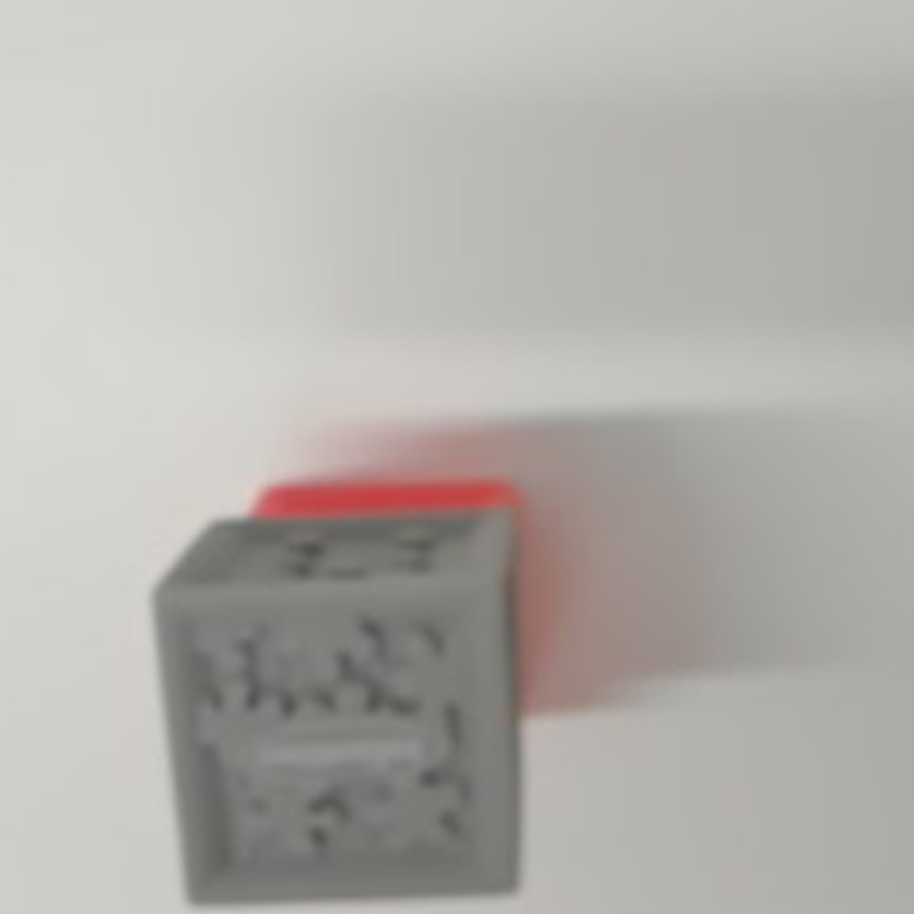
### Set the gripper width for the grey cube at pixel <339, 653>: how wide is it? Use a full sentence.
The true width of the grey cube at pixel <339, 653> is 5.5 cm.

